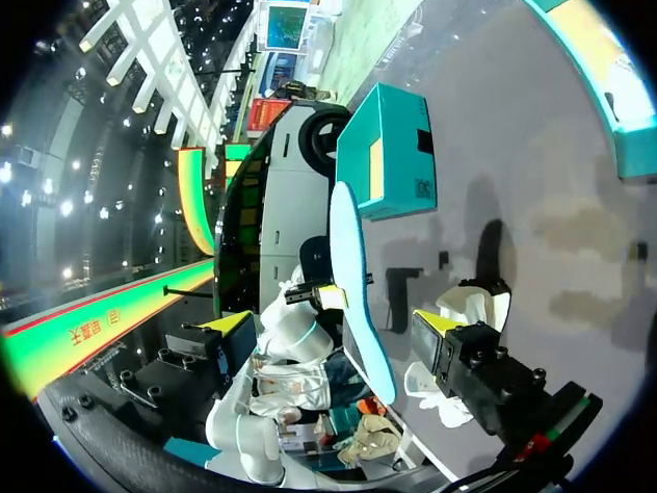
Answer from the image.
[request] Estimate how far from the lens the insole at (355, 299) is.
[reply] 21.3 cm
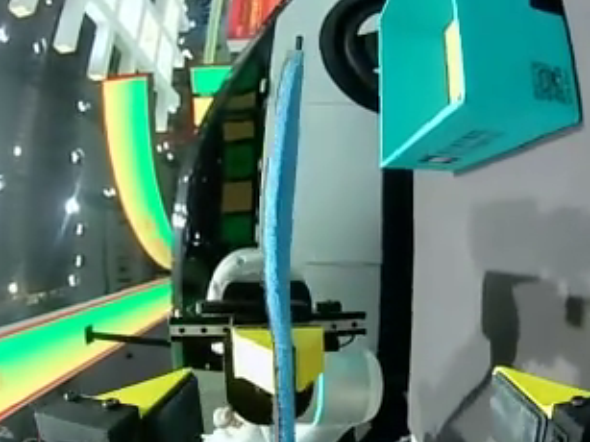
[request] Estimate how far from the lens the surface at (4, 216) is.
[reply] 498.9 cm
